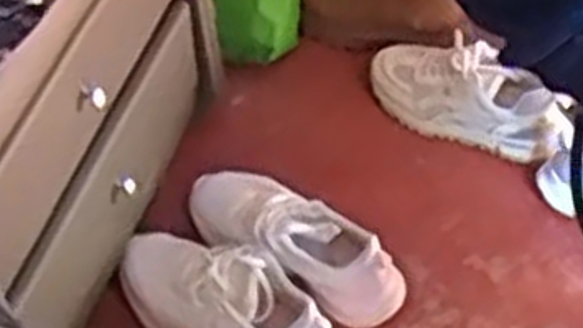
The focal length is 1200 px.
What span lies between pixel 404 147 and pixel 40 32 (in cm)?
51.3

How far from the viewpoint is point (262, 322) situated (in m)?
1.161

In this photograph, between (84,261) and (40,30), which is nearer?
(40,30)

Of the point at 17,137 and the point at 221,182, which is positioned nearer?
the point at 17,137

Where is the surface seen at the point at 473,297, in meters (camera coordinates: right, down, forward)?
(0.187, 0.137, 1.235)

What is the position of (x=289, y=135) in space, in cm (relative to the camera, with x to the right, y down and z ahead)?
(-0.3, -3.2, 139.0)

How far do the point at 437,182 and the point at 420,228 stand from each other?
0.068m

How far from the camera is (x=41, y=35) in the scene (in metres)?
0.988

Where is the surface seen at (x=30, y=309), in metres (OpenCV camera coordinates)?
(-0.223, 0.124, 1.067)

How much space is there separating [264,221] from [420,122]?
0.814ft

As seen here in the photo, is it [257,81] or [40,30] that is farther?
[257,81]

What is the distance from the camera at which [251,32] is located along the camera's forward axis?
1.371 metres

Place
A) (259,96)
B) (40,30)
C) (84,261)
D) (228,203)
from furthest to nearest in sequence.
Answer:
1. (259,96)
2. (228,203)
3. (84,261)
4. (40,30)

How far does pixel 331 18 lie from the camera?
4.756 ft

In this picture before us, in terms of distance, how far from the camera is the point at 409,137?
137.0 cm

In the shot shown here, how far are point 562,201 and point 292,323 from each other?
1.110ft

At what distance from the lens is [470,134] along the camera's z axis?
1335 mm

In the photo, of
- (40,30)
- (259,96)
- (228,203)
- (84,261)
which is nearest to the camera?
(40,30)

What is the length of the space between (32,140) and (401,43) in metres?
0.504

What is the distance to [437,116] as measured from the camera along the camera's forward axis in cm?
134.1

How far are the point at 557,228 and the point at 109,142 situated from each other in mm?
480

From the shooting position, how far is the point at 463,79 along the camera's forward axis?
51.29 inches

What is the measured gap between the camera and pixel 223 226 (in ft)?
4.118
